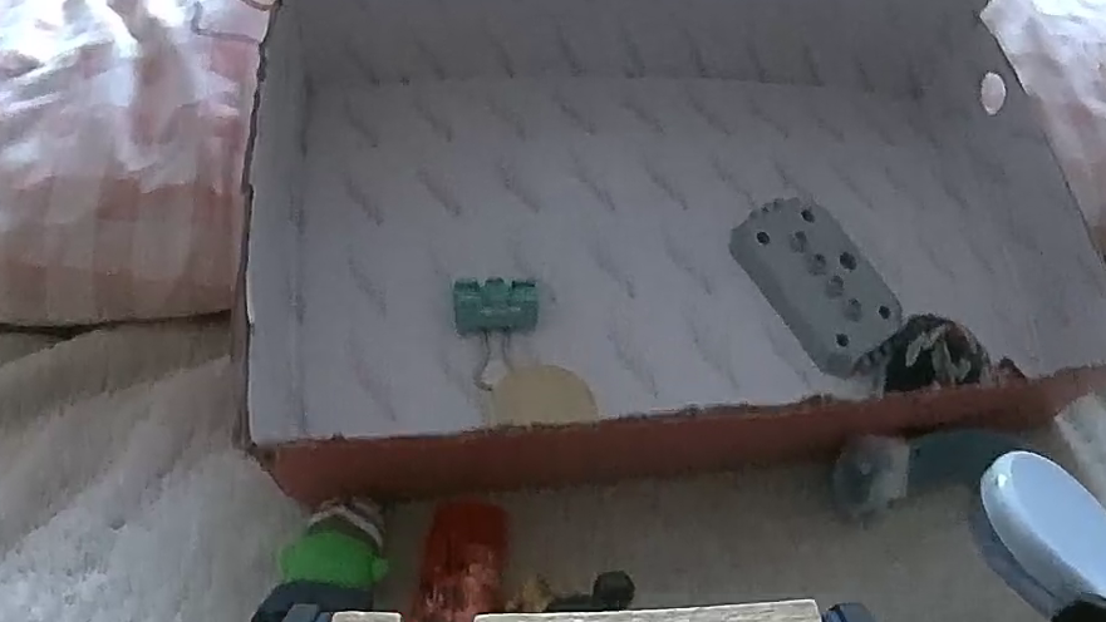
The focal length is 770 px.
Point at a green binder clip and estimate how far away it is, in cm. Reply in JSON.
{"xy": [490, 309], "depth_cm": 23.2}
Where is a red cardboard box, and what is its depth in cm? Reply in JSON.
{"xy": [686, 447], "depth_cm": 20.1}
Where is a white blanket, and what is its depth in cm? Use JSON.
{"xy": [59, 569], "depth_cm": 18.4}
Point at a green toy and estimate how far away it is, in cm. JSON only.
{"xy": [340, 557], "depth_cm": 18.0}
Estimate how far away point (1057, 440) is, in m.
0.252
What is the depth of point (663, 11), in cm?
25.9
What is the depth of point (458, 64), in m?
0.269
